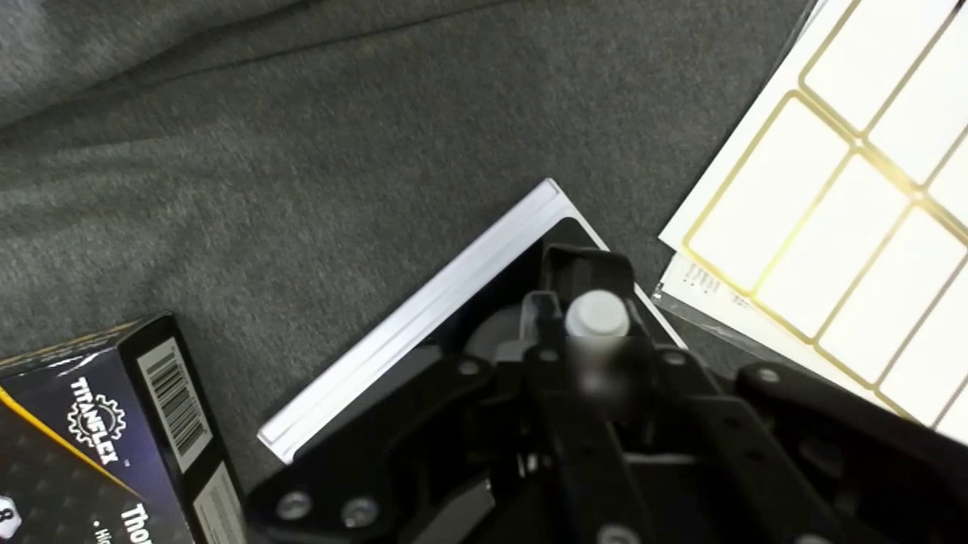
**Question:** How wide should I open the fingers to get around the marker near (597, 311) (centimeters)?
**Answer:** 1.6 centimeters

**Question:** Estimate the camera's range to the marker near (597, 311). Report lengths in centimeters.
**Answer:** 14.3 centimeters

